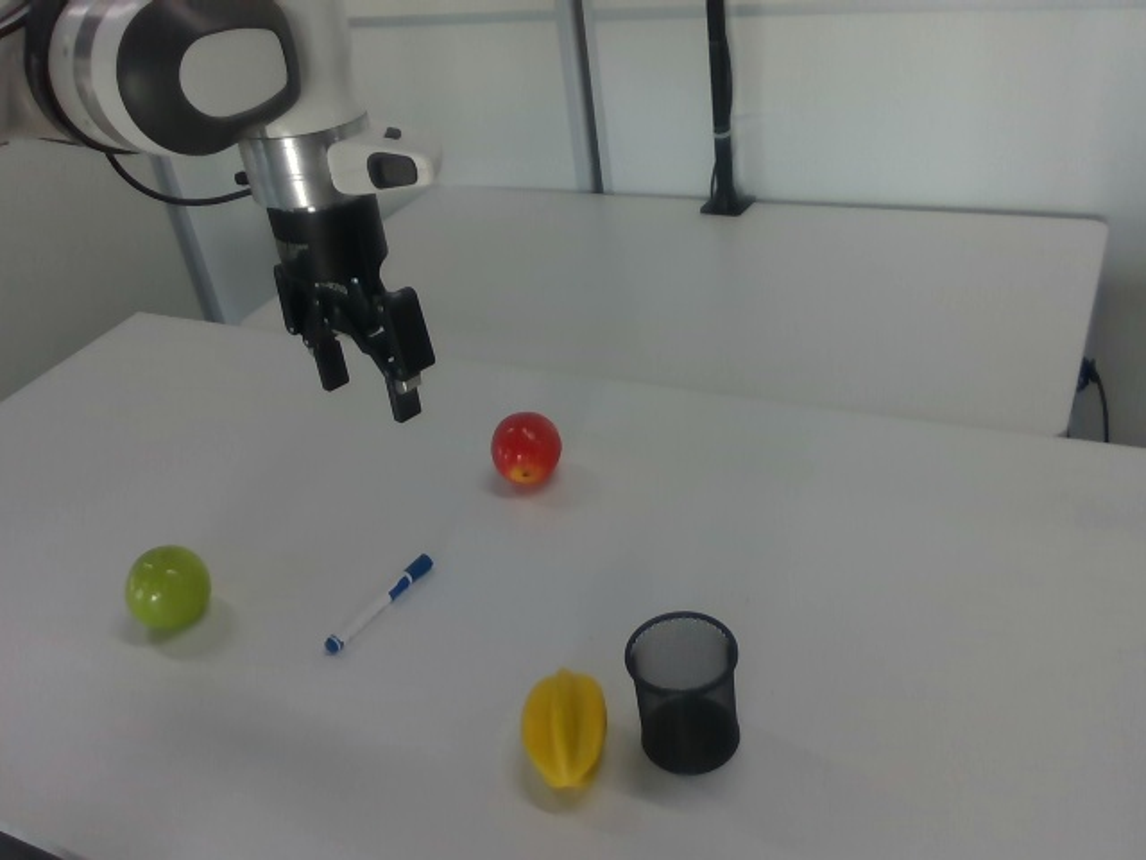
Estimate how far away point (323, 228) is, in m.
0.732
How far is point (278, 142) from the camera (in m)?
0.695
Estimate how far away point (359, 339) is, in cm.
77.6
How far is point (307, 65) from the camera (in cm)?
67.7
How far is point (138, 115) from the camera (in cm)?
60.7
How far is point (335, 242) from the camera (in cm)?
73.8
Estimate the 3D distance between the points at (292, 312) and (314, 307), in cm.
5.2
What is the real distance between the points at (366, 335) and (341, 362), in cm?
9.7
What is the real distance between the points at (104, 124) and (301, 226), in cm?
14.0
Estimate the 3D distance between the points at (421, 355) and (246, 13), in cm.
25.0
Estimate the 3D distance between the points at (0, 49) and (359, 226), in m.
0.234
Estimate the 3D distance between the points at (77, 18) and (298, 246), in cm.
18.8
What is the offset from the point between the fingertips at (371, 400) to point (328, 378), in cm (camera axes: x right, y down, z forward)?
-3.7, -1.7, 1.9
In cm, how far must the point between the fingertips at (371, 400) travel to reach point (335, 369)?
4.6
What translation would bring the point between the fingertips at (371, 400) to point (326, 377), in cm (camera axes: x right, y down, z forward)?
-3.8, -1.9, 1.7
